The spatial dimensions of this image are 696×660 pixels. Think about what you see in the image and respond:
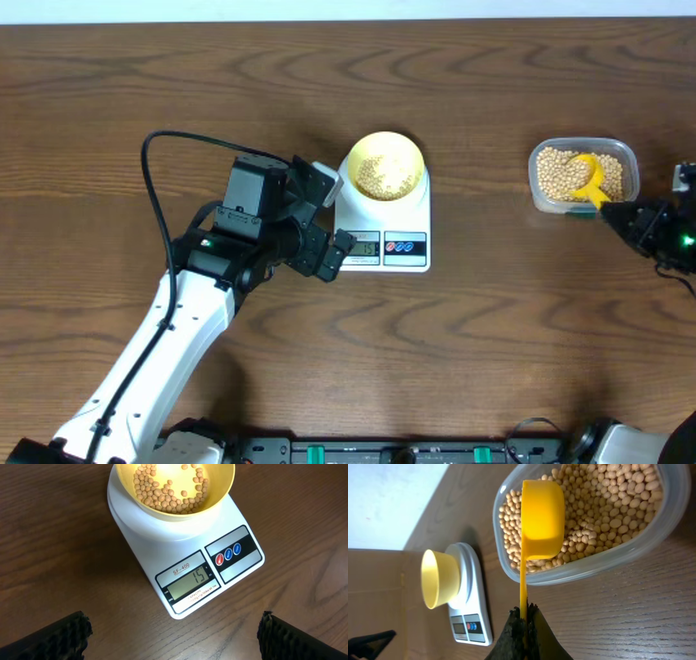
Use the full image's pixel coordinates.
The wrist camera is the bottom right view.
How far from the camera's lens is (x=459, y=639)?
40.8cm

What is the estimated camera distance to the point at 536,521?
0.394ft

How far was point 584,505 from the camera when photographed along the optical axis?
15.8 centimetres

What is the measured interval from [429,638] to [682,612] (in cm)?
70.8

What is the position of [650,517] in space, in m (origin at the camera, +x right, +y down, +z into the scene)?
(0.094, -0.032, 0.126)

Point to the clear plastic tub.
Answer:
[609, 564]

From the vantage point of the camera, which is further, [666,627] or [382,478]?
[382,478]

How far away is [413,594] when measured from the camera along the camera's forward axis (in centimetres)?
80.5

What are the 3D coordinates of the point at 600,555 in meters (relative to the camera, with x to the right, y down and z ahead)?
(0.055, -0.004, 0.121)

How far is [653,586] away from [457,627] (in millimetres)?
392

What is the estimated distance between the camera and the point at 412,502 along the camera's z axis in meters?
0.642

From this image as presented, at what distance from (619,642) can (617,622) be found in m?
0.020

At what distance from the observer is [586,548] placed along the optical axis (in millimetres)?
154

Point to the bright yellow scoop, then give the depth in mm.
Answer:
(542, 516), 120 mm

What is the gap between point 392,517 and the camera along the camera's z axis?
2.304ft

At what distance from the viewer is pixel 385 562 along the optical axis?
97.7 centimetres

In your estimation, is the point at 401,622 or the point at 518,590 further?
the point at 401,622

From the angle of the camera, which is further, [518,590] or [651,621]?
[518,590]

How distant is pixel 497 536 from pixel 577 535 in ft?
0.292
